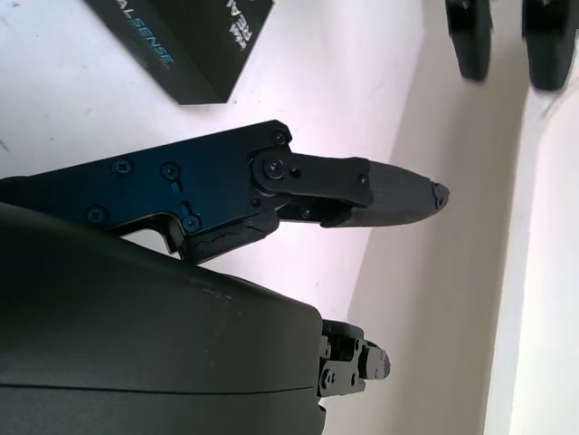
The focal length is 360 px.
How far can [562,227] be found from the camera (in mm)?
692

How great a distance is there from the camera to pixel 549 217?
705 millimetres

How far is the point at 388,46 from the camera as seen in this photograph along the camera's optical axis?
665 mm

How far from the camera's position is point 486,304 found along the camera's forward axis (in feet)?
2.233

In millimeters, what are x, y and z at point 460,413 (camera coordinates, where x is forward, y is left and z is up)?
(639, -295, -354)

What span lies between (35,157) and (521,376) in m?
0.772

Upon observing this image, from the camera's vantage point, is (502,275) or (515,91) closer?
(502,275)

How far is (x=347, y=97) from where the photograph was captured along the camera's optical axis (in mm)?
530

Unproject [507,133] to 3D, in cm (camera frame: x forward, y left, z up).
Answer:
(77.5, -46.1, 18.6)

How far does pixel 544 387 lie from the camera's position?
2.050 ft

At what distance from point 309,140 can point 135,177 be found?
1.247 ft

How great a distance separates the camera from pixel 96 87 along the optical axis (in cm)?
18.9

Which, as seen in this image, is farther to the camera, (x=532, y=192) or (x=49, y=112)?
(x=532, y=192)

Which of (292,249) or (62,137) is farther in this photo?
(292,249)

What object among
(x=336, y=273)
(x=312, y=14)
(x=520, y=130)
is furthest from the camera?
(x=520, y=130)

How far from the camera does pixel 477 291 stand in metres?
0.691

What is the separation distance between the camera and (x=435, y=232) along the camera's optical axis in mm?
738

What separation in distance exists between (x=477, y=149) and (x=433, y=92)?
174 millimetres

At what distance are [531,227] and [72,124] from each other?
71.1cm

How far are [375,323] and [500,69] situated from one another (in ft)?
2.136

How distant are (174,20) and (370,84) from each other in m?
0.489

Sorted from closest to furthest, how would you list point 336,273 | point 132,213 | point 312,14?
point 132,213
point 312,14
point 336,273

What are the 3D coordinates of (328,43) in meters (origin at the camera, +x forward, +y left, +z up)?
(0.439, -0.039, 0.216)
